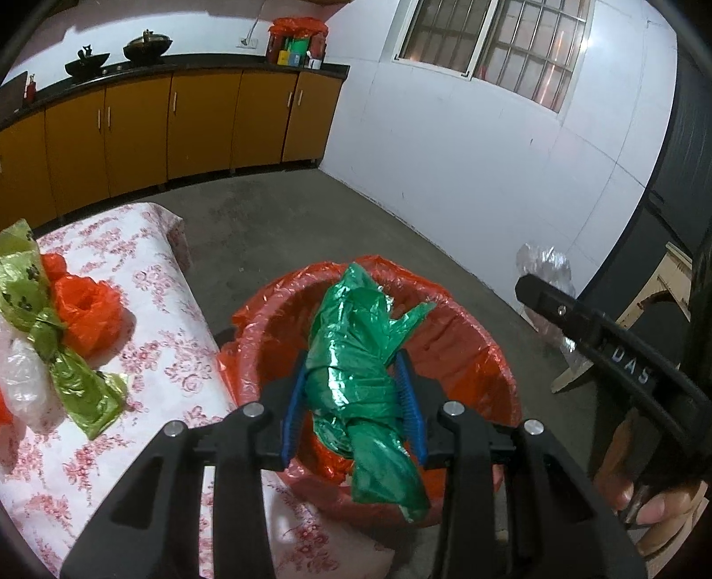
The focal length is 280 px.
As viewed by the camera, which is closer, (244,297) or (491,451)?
(491,451)

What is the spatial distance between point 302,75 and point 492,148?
1.238m

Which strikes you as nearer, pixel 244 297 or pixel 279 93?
pixel 244 297

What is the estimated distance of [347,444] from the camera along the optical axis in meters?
0.091

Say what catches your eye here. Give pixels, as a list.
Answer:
- countertop boxes (296, 56)

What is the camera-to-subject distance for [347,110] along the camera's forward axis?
1.630 m

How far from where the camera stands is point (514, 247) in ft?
3.934

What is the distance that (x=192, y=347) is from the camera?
0.196m

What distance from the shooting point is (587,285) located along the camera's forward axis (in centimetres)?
95.5

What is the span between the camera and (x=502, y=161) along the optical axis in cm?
109.2

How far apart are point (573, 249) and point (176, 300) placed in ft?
4.643

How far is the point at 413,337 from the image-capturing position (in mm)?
367

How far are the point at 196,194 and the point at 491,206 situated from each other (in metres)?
1.610

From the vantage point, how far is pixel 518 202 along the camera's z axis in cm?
110.8

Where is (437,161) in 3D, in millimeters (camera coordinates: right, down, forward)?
(448, -702, 1344)

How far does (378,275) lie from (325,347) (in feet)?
0.749

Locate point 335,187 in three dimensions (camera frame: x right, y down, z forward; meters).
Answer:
(-0.139, -0.702, 1.800)

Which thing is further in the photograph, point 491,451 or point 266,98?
point 266,98
